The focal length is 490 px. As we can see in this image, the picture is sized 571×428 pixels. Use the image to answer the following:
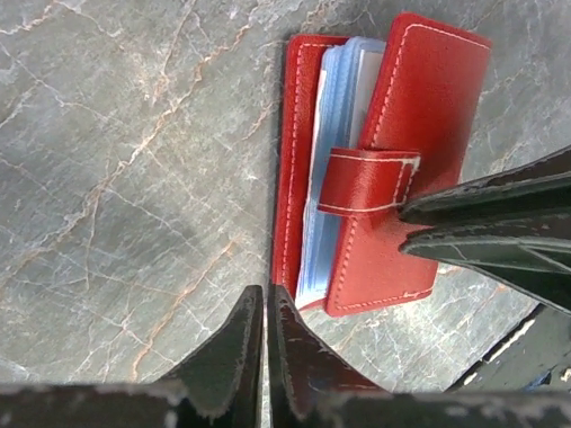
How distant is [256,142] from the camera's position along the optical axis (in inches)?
6.58

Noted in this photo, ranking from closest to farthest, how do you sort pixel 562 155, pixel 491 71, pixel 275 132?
pixel 562 155
pixel 275 132
pixel 491 71

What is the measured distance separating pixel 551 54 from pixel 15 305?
0.251 meters

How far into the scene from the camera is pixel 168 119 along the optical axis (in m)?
0.148

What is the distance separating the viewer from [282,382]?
7.7 cm

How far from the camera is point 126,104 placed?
140 mm

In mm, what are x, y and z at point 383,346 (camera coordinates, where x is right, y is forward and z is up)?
(49, 242, -66)

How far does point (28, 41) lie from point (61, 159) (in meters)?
0.031

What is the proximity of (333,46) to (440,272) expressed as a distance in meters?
0.134

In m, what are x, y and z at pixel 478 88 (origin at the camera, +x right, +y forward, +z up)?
(0.069, 0.178, 0.045)

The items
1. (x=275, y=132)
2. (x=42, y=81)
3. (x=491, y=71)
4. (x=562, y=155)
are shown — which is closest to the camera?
(x=42, y=81)

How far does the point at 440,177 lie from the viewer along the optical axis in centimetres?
18.3

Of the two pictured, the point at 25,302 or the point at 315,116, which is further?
the point at 315,116

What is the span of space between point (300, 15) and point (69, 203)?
0.094 meters

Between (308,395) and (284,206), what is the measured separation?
111 millimetres

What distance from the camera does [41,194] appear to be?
135 mm

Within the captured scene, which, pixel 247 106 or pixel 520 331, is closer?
pixel 247 106

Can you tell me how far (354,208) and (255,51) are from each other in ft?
0.195

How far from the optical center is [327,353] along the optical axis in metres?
0.092

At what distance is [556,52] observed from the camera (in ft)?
0.787

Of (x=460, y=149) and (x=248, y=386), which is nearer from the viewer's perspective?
(x=248, y=386)

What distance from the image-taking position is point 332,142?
6.62 inches

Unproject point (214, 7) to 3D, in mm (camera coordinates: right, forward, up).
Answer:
(-21, 145, 61)
